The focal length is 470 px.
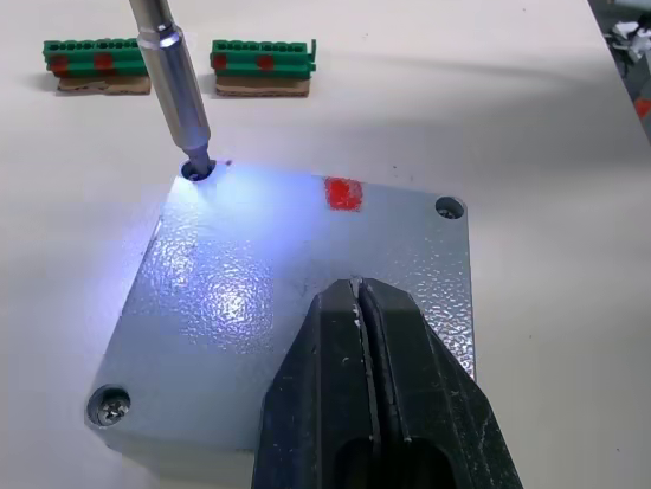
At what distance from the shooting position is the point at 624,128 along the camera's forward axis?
0.225 m

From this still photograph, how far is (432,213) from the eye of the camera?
118 mm

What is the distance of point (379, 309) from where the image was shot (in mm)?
82

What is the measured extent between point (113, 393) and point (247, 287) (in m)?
0.034

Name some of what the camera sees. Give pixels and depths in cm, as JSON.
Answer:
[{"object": "lid", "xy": [287, 320], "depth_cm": 9.8}]

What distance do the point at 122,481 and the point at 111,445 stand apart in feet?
0.111

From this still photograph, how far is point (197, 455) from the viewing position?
0.297 ft

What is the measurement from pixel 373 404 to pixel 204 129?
7.3 centimetres

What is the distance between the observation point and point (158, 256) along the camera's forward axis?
4.05 inches

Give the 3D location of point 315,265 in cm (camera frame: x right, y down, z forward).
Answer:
(-0.2, 0.5, 10.7)

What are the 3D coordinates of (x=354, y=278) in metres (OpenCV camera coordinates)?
(0.006, 0.008, 0.105)

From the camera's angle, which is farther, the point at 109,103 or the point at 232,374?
the point at 109,103

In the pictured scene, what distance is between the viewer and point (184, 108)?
0.099 meters

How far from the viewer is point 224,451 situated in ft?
0.277

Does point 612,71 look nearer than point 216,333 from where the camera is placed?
No

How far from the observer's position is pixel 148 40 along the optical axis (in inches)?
3.39

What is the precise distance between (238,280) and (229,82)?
0.134 metres
